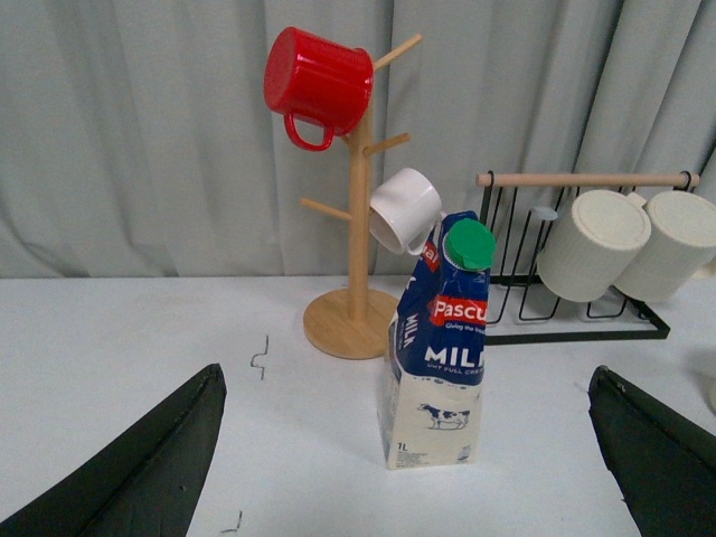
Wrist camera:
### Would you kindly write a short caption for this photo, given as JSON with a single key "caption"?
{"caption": "Mugs on a stand and a rack beside a carton of milk on a white table"}

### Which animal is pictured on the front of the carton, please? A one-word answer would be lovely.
Cow

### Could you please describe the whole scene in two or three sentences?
A white tabletop stands in front of a pale grey curtain, with a milk carton near the middle and a wooden stand behind it holding a red mug and a white mug. To the right, a black wire rack with a wooden bar holds cream-coloured mugs. Two dark gripper fingers reach in from the lower left and lower right.

### how far is it the wooden mug tree at (356, 224) to the small white mug at (403, 212)
Give it in inches.
1.9

### Give the range difference of the spot at (672, 139) relative to the milk carton at (439, 348). Give it in inches.
9.2

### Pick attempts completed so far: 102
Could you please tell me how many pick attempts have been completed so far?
102 pick attempts

